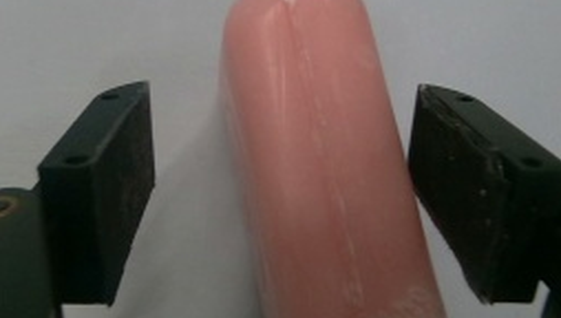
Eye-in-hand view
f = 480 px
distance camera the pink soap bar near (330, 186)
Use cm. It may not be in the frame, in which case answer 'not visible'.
Looks like 8.7cm.

